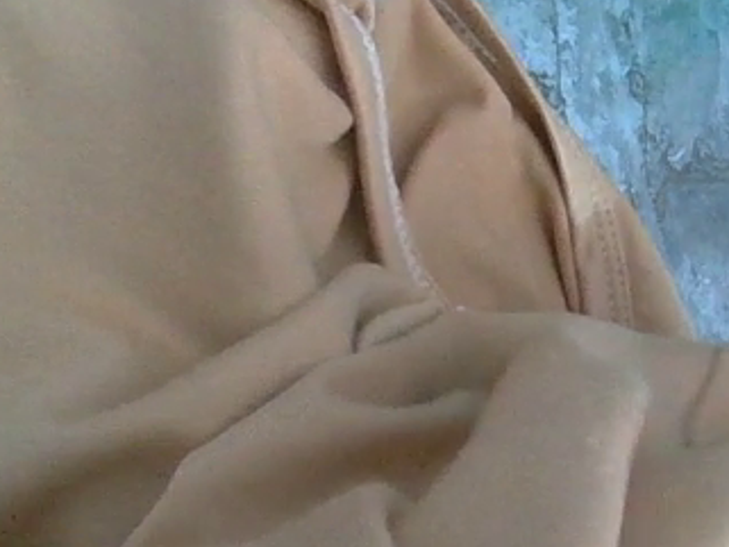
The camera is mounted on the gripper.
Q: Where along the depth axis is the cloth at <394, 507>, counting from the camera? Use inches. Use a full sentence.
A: The cloth at <394, 507> appears at a camera distance of 3.2 inches.
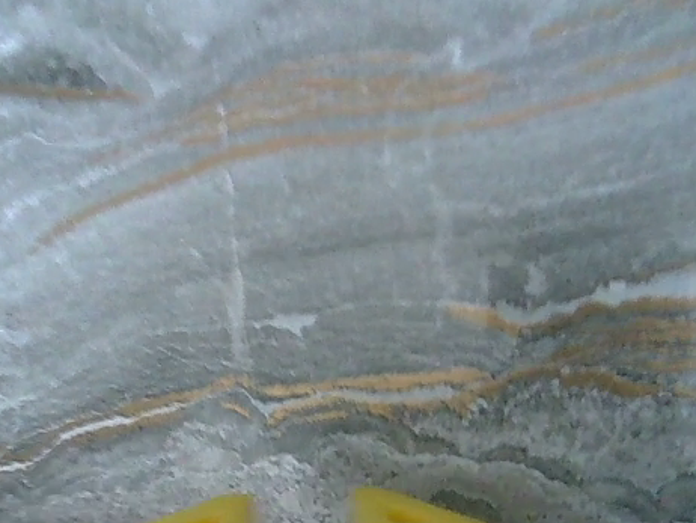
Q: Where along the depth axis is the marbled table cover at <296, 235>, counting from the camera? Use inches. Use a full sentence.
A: The marbled table cover at <296, 235> appears at a camera distance of 4.2 inches.
